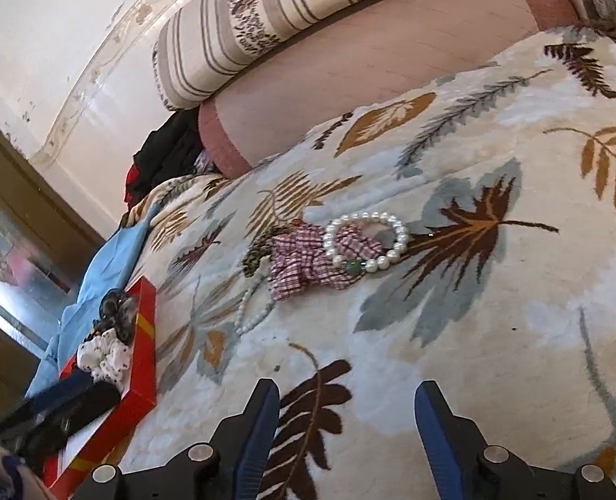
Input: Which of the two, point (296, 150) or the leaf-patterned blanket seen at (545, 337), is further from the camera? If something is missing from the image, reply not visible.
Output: point (296, 150)
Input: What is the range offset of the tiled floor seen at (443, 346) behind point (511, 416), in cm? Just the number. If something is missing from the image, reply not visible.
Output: not visible
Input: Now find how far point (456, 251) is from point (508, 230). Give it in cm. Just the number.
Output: 4
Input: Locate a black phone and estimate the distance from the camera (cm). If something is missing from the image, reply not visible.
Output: not visible
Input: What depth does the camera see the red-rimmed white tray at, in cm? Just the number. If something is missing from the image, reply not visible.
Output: 33
